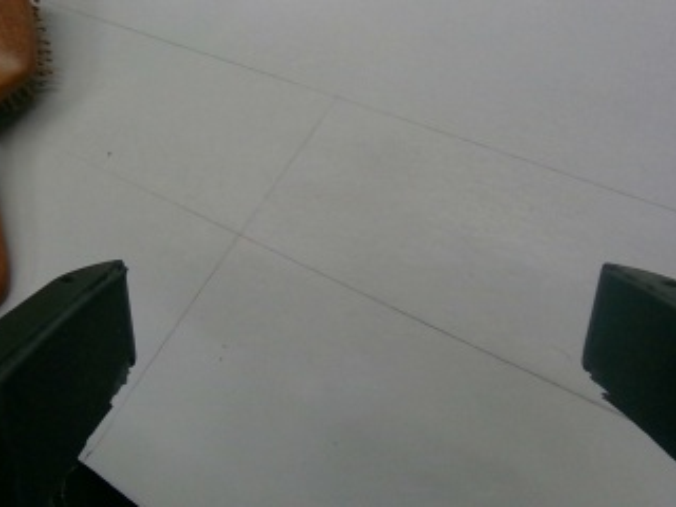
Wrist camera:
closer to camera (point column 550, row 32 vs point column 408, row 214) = point column 408, row 214
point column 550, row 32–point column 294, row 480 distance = 25.6 cm
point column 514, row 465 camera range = 16.1 cm
